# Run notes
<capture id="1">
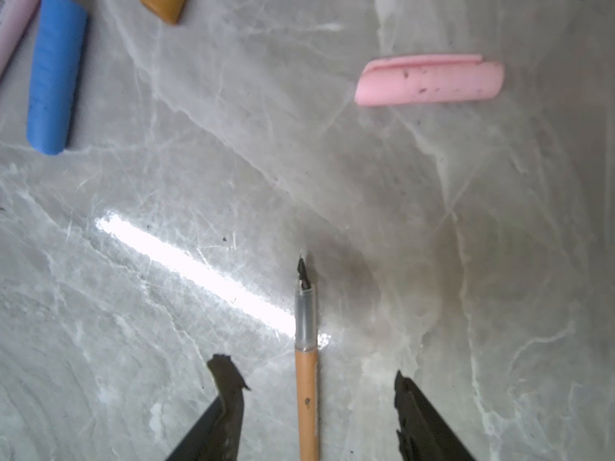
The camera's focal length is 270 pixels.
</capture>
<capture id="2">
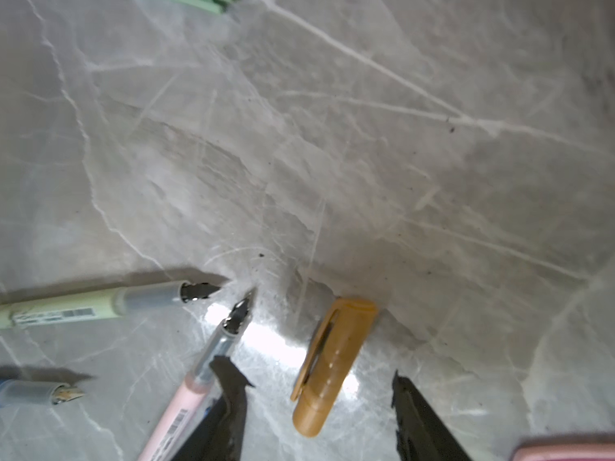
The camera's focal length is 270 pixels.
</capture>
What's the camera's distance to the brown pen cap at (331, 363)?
Approximately 10.5 centimeters.
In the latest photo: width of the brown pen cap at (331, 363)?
Approximately 1.8 centimeters.
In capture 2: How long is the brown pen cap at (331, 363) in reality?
Approximately 5.8 centimeters.
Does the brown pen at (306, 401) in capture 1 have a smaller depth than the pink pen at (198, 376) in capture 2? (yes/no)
No.
